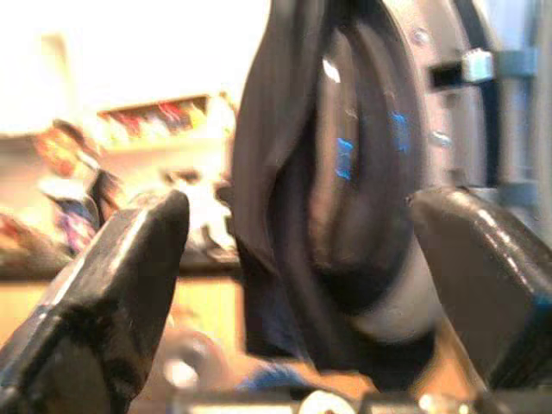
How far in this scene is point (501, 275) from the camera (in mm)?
66

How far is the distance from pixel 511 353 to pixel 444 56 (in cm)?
26.0

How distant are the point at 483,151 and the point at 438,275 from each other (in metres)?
0.206

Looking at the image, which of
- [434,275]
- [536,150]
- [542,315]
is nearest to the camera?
[542,315]

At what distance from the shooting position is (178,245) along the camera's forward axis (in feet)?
0.283

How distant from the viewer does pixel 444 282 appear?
0.288 feet

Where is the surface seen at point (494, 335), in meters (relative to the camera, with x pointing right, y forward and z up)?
(0.043, 0.069, -0.026)

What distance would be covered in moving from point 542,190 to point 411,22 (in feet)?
0.518

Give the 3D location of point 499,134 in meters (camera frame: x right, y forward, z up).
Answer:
(0.160, 0.247, 0.049)

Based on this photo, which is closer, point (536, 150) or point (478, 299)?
point (478, 299)

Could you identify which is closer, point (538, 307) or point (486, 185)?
point (538, 307)

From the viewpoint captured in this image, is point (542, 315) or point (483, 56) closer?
point (542, 315)

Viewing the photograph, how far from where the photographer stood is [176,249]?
0.086 meters

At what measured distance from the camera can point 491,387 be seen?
0.067m

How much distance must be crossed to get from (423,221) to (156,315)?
72 millimetres

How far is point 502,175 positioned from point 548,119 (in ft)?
0.152

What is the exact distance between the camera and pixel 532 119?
242 mm

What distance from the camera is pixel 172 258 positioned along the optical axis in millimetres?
83

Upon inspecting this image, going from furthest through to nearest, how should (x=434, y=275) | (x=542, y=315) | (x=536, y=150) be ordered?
1. (x=536, y=150)
2. (x=434, y=275)
3. (x=542, y=315)

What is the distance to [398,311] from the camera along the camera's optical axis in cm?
32.1

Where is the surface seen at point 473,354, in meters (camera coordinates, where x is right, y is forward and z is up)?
(0.043, 0.075, -0.033)

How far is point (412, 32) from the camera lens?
0.273m

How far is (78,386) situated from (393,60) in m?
0.300
